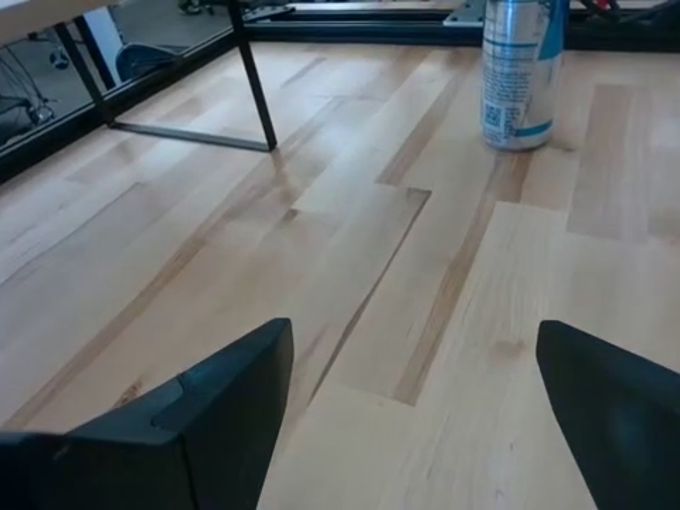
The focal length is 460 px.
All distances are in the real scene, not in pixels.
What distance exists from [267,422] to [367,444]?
10.9 centimetres

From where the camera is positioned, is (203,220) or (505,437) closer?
(505,437)

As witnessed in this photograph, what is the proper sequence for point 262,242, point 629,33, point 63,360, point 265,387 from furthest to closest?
point 629,33, point 262,242, point 63,360, point 265,387

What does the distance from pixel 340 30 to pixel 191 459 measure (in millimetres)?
590

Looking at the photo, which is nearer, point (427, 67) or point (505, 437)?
point (505, 437)

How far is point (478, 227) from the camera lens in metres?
0.27

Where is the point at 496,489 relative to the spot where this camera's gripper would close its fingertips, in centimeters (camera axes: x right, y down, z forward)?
(3.9, 6.6, 5.4)

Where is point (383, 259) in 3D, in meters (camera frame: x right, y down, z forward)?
(0.025, 0.003, 0.266)

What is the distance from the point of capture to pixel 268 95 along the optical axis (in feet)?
1.57

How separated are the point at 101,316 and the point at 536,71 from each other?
1.002 ft

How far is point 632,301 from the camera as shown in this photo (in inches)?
8.40

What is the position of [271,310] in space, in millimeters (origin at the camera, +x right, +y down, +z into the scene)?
(-37, 30, 250)

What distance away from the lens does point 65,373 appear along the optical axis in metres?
0.24

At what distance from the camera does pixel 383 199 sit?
0.31 meters

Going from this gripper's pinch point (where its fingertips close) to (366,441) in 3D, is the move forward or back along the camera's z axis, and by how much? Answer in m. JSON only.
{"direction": "forward", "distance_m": 0.078}

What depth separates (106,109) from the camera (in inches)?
18.65

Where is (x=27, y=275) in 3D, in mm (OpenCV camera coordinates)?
(-202, 13, 311)

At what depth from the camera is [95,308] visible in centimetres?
27.6

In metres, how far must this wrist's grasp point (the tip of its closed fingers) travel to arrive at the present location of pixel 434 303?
0.13

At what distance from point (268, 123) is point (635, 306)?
0.29 metres

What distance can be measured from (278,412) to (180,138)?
388 mm

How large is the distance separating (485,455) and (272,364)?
0.12 m

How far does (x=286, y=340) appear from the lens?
0.332ft

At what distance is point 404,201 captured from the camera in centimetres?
30.6

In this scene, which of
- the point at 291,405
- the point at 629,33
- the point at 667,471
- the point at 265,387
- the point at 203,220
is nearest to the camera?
the point at 667,471

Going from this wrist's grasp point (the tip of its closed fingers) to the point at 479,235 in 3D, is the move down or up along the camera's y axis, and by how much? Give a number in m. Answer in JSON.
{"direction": "up", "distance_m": 0.032}

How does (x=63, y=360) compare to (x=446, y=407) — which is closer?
(x=446, y=407)
